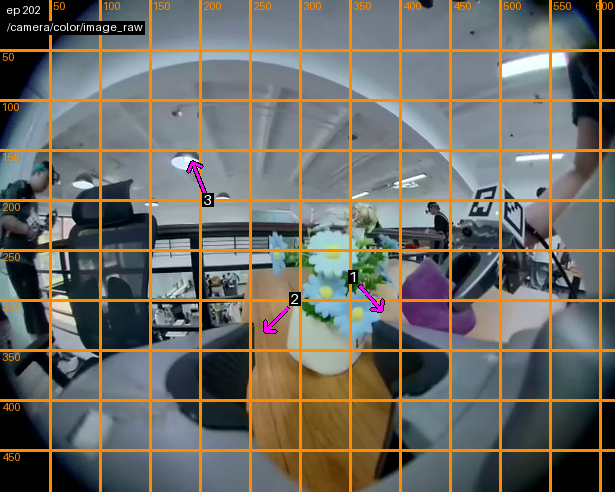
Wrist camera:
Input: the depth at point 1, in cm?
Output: Approx. 30.1 cm
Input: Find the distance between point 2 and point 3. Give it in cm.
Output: Approx. 282.8 cm
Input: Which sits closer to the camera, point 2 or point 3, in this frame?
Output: Point 2
